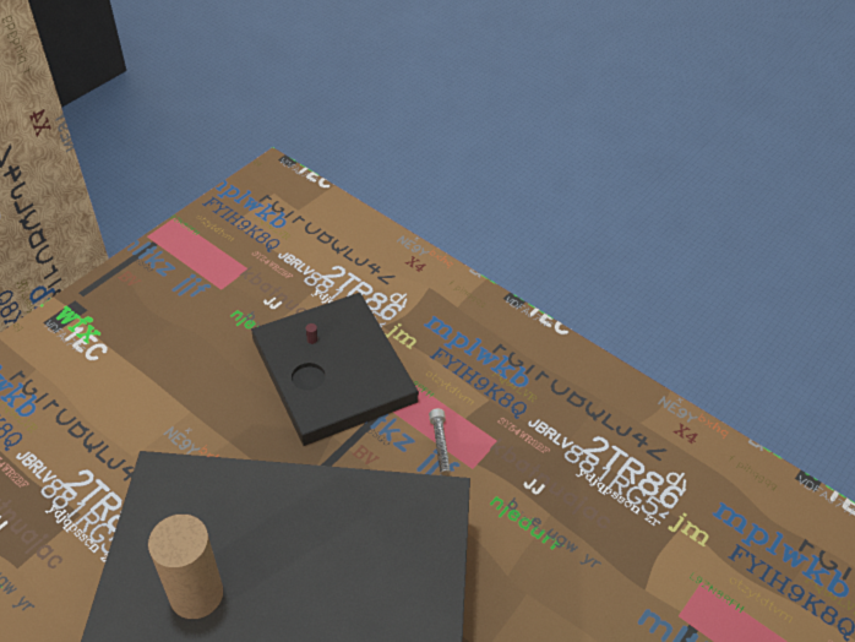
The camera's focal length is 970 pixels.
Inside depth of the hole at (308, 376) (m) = 0.003
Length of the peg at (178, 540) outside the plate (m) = 0.044
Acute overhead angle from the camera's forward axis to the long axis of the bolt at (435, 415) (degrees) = 9
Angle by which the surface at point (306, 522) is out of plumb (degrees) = 90
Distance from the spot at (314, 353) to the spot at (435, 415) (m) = 0.070
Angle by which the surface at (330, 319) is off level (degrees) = 0
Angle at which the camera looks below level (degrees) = 50
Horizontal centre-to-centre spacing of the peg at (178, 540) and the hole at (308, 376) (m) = 0.130
